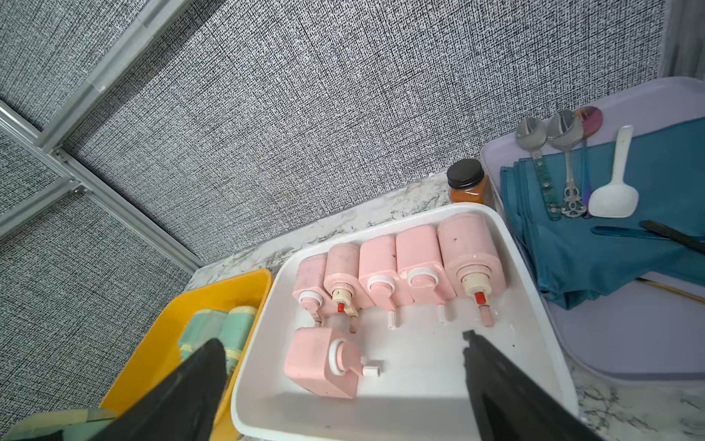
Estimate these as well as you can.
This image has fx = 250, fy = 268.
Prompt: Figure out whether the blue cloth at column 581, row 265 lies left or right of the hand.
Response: right

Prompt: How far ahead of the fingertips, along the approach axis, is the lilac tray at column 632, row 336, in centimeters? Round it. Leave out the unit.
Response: 9

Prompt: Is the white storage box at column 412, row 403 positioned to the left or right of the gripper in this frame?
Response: right

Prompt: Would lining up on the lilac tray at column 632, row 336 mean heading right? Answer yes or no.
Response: yes

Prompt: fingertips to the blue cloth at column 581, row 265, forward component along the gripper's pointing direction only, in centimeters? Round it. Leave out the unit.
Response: 14

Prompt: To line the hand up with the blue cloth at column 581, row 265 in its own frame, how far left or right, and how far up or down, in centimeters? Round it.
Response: right: 24 / down: 6

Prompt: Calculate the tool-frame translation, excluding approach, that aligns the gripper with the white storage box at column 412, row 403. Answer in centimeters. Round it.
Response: right: 7 / down: 21

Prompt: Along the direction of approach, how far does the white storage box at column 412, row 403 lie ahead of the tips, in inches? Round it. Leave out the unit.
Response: 4

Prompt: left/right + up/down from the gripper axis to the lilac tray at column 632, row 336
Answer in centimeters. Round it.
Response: right: 26 / down: 10

